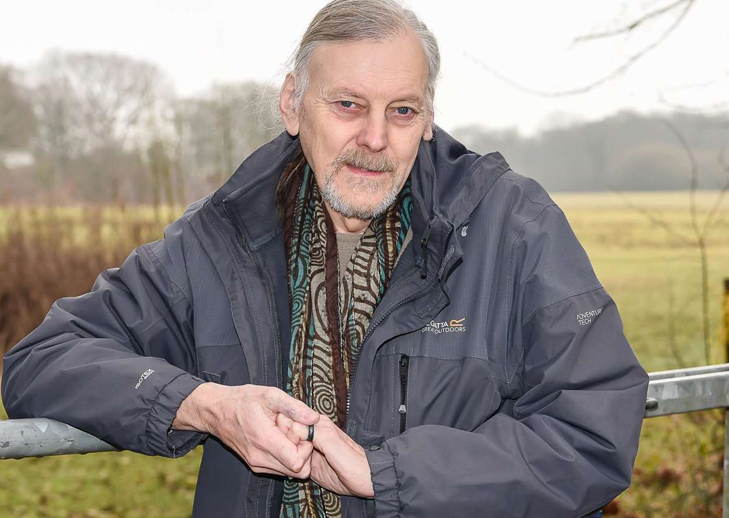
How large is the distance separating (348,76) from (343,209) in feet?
0.98

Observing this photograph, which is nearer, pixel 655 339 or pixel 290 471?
pixel 290 471

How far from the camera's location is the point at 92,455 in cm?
922

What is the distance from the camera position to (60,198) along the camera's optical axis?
427 inches

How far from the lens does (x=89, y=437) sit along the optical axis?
6.07 feet

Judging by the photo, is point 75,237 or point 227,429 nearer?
point 227,429

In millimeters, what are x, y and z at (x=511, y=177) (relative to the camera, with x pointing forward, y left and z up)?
(1908, -313, 175)

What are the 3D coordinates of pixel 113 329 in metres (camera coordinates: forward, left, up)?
(2.03, 0.56, -0.16)

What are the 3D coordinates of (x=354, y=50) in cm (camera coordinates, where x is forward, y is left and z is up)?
(200, 2, 47)

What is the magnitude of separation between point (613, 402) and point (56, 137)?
55.2 ft

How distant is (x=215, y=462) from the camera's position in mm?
1981

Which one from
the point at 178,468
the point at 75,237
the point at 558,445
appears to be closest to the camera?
the point at 558,445

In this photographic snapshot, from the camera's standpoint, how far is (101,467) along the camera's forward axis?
8.85 m

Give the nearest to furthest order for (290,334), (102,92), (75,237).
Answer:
(290,334), (75,237), (102,92)

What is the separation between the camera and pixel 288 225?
85.1 inches

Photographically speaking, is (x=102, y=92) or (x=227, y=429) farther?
(x=102, y=92)

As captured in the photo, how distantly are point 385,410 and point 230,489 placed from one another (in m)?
0.42

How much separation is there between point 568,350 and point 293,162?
36.6 inches

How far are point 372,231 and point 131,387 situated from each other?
642mm

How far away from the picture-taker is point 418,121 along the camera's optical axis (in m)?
2.04

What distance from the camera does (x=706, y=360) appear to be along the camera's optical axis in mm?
5568

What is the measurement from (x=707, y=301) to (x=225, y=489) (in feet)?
12.8

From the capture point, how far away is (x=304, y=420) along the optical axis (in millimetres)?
1691
